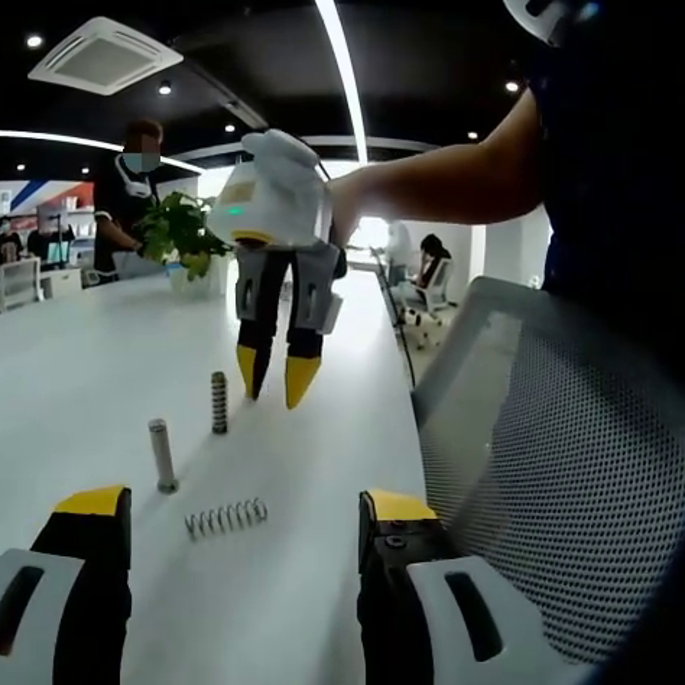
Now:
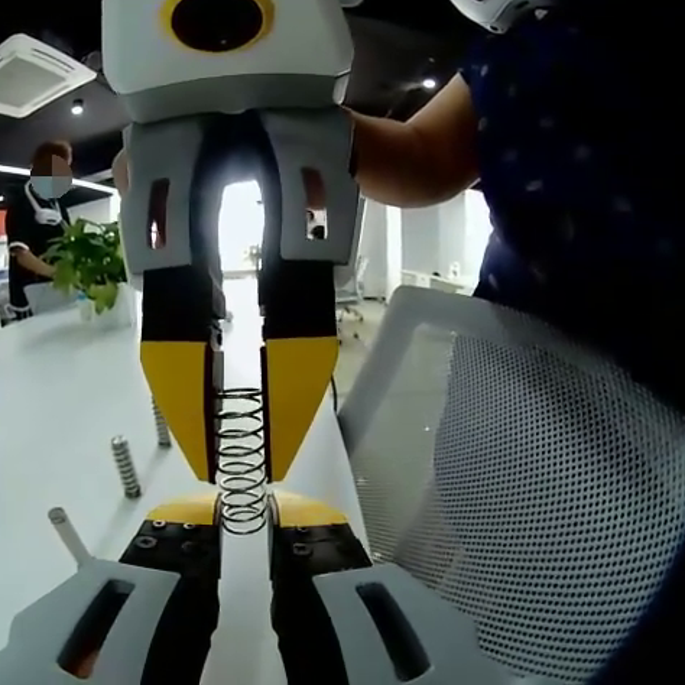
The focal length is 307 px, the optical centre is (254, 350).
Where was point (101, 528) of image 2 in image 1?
[186, 454]
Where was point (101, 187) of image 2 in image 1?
[190, 166]
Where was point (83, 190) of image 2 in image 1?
[171, 167]
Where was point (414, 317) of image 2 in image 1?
[486, 305]
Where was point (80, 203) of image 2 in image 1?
[168, 180]
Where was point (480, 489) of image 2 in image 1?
[528, 459]
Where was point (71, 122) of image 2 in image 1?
[159, 101]
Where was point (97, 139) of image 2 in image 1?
[187, 119]
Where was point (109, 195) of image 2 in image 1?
[197, 175]
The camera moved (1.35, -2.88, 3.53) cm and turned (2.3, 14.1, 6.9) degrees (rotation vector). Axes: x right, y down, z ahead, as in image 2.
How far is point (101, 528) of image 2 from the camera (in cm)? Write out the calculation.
In image 1: (186, 454)
Lens distortion: too large to triangulate
Depth ≈ 18.6 cm
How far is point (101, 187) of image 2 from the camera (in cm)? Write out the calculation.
In image 1: (190, 166)
Lens distortion: too large to triangulate
Depth ≈ 446.8 cm
